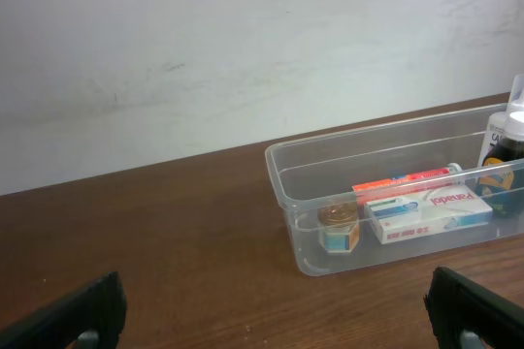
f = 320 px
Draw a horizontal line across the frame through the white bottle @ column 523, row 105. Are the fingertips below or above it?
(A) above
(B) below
B

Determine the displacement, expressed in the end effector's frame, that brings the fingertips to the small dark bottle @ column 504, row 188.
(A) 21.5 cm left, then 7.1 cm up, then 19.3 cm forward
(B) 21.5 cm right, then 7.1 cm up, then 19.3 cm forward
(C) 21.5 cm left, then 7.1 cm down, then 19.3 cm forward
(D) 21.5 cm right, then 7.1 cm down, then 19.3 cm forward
D

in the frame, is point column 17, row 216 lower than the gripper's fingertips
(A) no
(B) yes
A

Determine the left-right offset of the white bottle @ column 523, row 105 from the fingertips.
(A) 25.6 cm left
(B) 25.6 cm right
B

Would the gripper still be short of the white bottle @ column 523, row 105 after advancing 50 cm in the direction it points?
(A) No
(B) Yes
A

